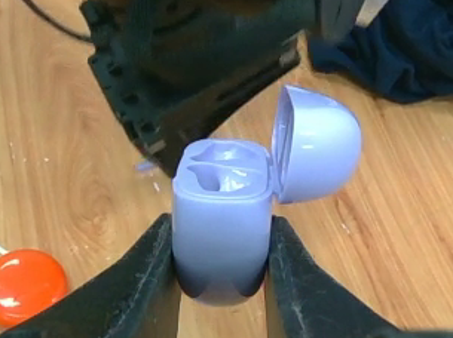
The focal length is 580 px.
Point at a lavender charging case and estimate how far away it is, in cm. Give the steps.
Position in the image: (229, 181)
Endpoints: (178, 271), (323, 95)
Span in the image = √((323 − 178)² + (271 − 95)²) = 228 px
Real span ≈ 4.8 cm
Depth = focal length × real span / span in the image = 580 × 4.8 / 228 = 12.2 cm
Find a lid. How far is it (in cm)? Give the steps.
Position in the image: (318, 140)
Endpoints: (316, 94), (316, 197)
Span in the image = 197 − 94 = 103 px
Real span ≈ 2.2 cm
Depth = focal length × real span / span in the image = 580 × 2.2 / 103 = 12.4 cm
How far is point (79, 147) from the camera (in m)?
0.416
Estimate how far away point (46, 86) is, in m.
0.434
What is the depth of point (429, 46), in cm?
51.6
